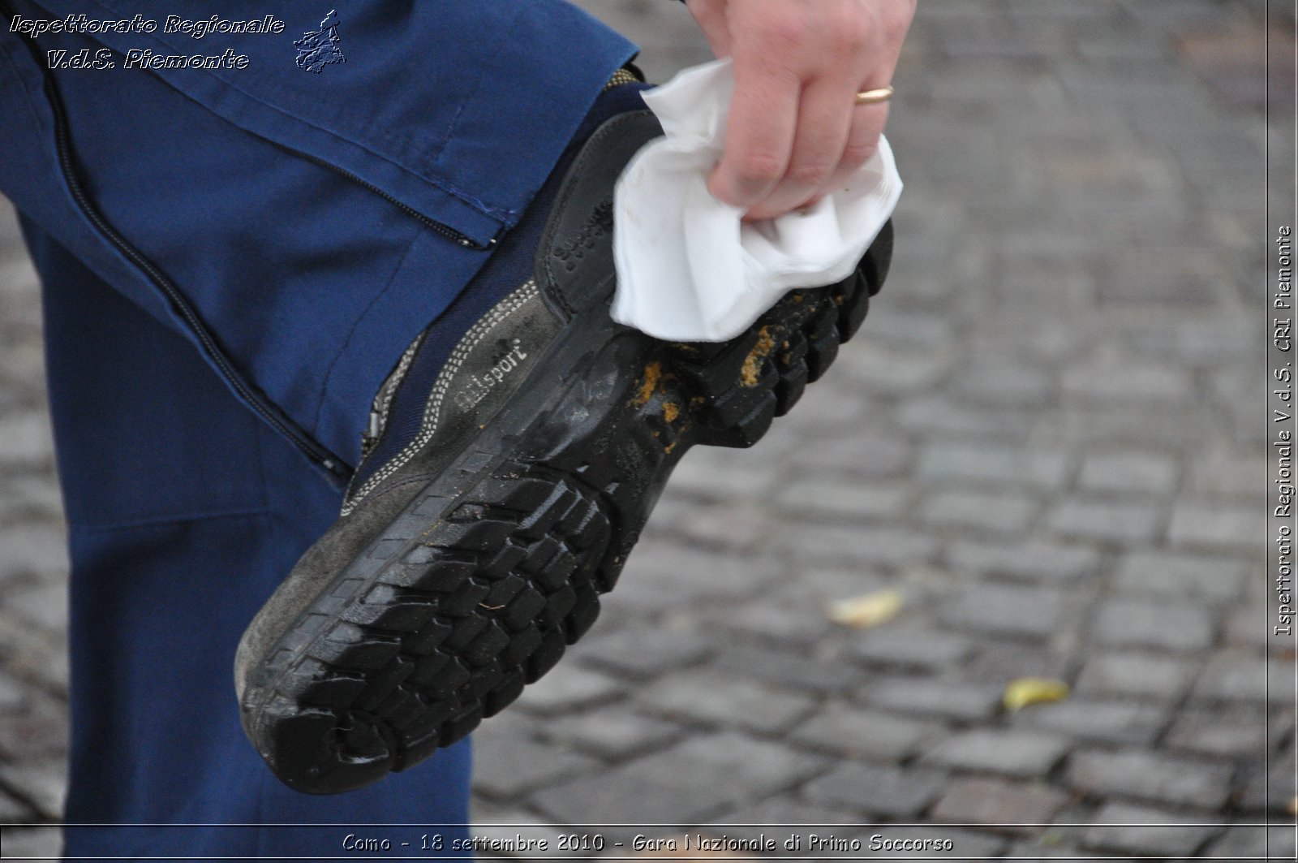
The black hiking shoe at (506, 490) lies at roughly 72.8cm from the camera.
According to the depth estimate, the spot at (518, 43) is 75.1cm from the camera.
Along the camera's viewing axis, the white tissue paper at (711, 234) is 72.1cm out.
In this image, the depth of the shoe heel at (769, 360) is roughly 75.7cm.
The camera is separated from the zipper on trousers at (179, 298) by 77.8cm.
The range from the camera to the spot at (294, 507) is 86.6cm.
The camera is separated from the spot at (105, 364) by 89.9cm.
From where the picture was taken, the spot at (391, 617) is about 72.2cm away.
